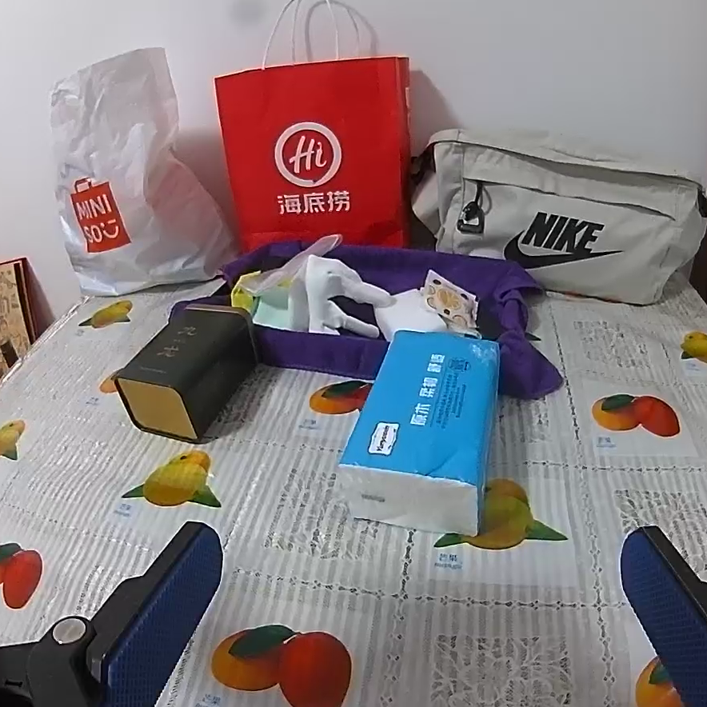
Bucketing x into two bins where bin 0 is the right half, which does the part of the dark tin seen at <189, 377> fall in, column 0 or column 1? column 1
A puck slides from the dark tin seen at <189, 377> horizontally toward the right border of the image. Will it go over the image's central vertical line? yes
